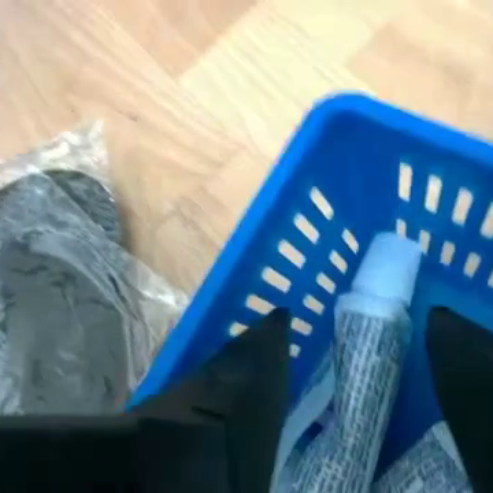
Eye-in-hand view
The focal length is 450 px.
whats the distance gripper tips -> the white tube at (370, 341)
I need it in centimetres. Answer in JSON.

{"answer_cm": 0.5}

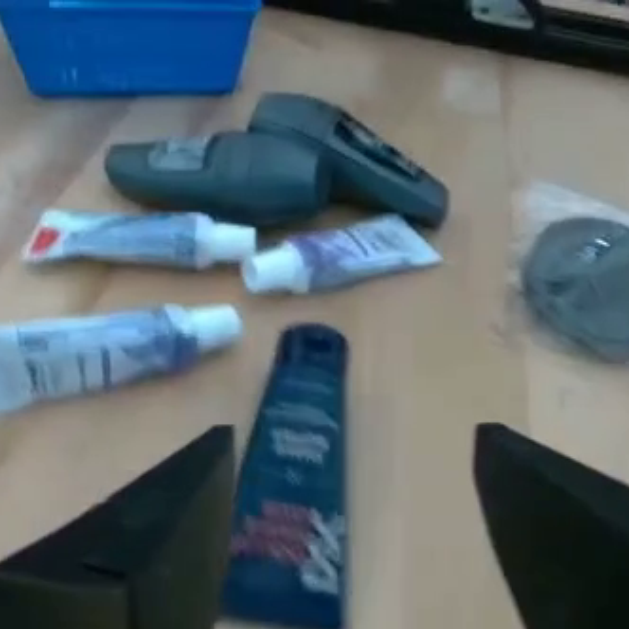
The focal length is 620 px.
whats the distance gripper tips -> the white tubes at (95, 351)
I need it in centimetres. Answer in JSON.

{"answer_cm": 13.6}

